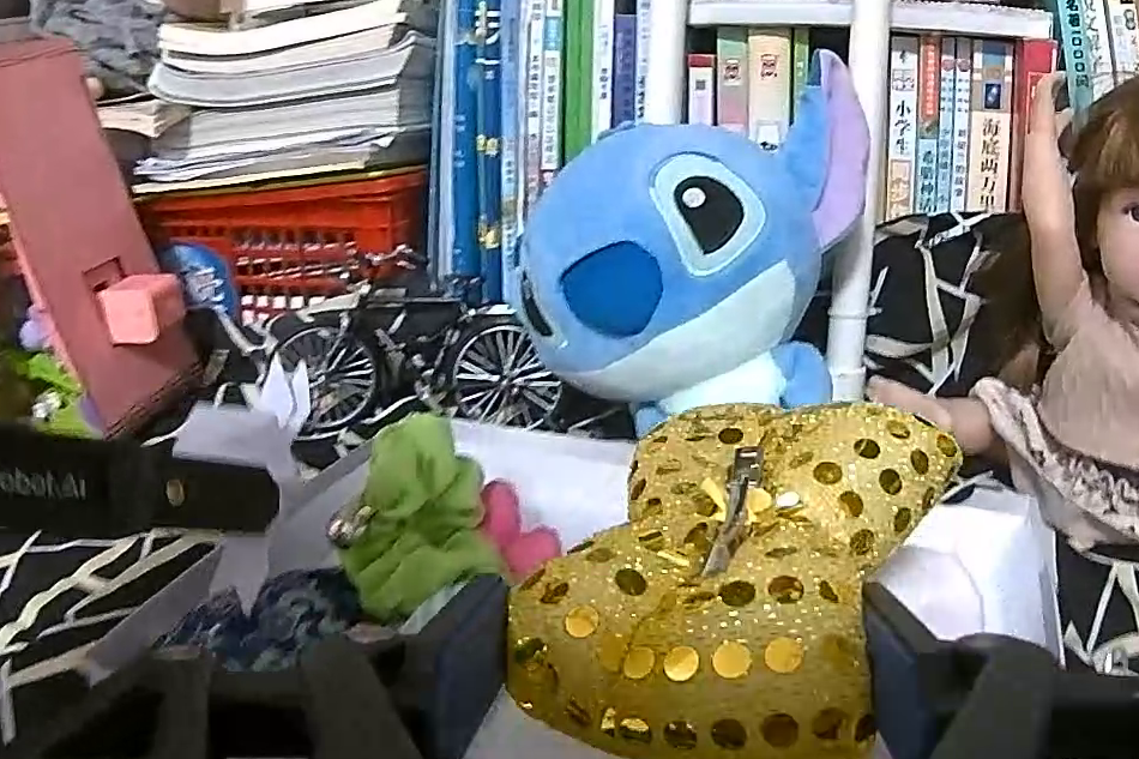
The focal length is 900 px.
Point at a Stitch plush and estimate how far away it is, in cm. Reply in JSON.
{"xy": [670, 257], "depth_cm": 36.5}
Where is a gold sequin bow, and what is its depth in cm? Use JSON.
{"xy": [697, 636], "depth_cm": 12.8}
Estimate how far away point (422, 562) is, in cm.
28.4
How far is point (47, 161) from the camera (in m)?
0.426
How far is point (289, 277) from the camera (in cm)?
53.0
